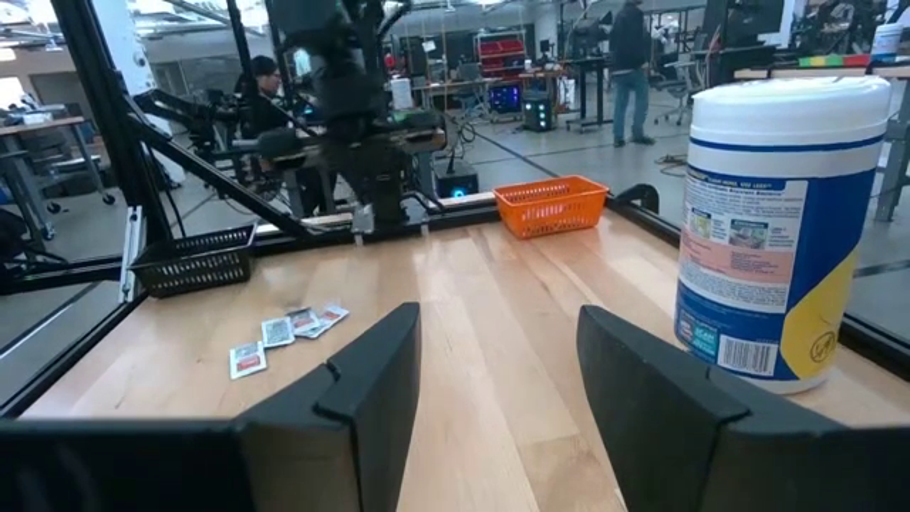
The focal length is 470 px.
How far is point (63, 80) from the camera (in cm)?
467.9
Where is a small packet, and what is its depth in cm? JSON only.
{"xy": [248, 354], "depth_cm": 45.8}
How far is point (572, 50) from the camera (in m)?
4.245
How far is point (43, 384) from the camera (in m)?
0.436
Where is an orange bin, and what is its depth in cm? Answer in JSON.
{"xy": [548, 206], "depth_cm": 66.4}
